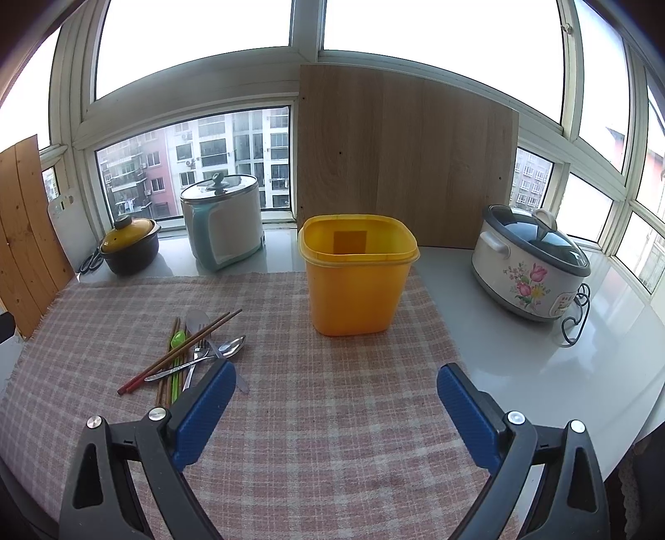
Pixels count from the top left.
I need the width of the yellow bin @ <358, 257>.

Looks like 12.2 centimeters.

